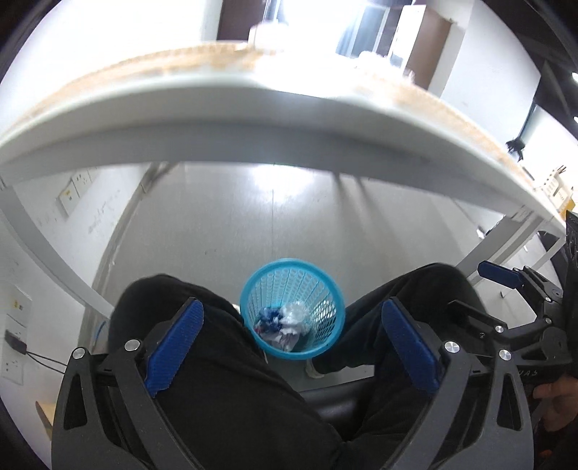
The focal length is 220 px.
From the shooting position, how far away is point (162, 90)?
0.280 feet

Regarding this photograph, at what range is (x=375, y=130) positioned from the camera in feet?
0.408

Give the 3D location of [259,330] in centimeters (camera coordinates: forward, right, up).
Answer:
(65.5, -10.2, -28.8)

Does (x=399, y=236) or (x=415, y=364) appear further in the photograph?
(x=399, y=236)

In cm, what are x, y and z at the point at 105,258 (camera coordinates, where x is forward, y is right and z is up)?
(67.6, -76.9, -7.9)

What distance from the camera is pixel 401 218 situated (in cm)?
126.8

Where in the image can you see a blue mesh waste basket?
(293, 307)

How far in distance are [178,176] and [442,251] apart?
5.457 ft

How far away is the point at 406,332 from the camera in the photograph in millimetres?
85

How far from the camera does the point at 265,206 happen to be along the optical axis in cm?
110.0

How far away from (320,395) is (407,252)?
3.334 feet

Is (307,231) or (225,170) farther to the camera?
(225,170)

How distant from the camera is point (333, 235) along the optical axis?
1064 mm

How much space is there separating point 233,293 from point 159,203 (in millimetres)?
634

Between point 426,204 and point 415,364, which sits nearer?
point 415,364

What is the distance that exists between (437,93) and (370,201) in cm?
189.6

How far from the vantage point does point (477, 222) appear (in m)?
1.565

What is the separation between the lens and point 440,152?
0.138 m
